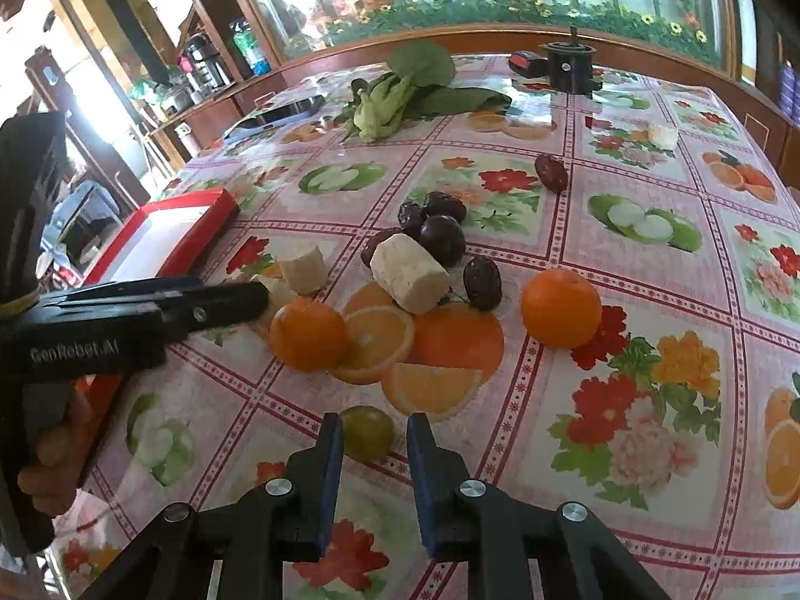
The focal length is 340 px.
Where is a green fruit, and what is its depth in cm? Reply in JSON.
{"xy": [368, 430], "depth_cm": 12.9}
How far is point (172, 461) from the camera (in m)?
0.17
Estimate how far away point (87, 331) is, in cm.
7.5
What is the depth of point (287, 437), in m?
0.15
